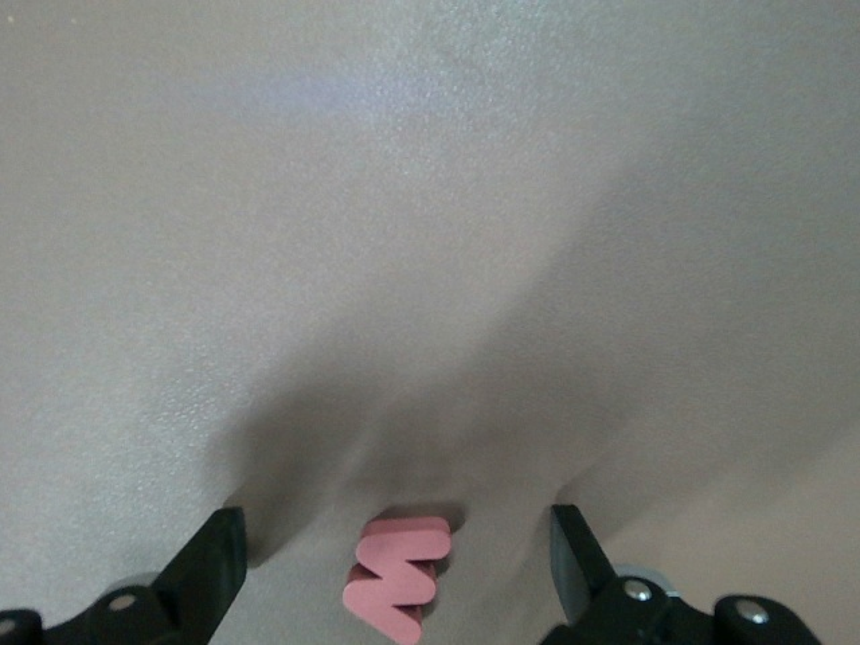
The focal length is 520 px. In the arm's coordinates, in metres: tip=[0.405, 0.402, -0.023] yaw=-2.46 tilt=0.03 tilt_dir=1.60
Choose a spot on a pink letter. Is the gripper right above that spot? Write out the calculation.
Pink letter: pixel (399, 577)
Spot straight below the gripper: (398, 513)
Error right in the image: about 0.001 m
Error up in the image: about -0.006 m
Image right, in the arm's axes = (cos(yaw), sin(yaw)) = (cos(-2.46), sin(-2.46)) = (-0.777, -0.630)
Image up, in the arm's axes = (-sin(yaw), cos(yaw)) = (0.630, -0.777)
Move = error right * image right + error up * image up = 0.001 * (-0.777, -0.630) + (-0.006) * (0.630, -0.777) = (-0.005, 0.004) m
Goal = tip + move = (0.405, 0.402) + (-0.005, 0.004) = (0.400, 0.406) m
Distance to move = sqrt((-0.005)^2 + 0.004^2) = 0.006 m
Lined up (within 0.02 m)? 0.006 < 0.02, so yes
